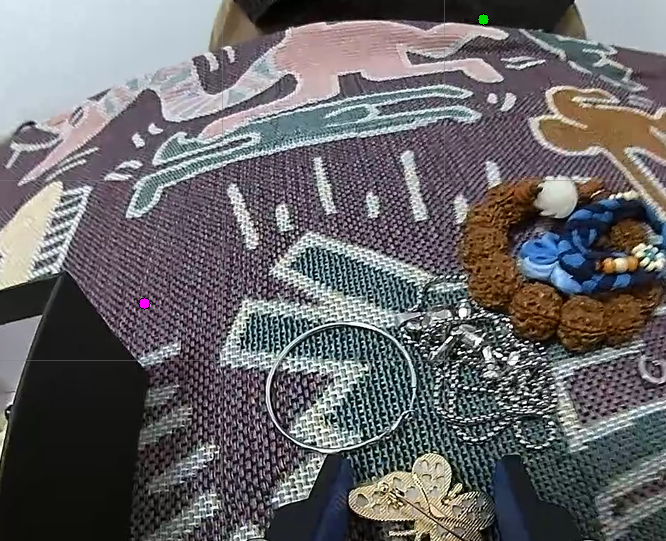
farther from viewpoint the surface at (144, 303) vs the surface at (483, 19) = the surface at (483, 19)
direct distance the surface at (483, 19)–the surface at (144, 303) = 51 cm
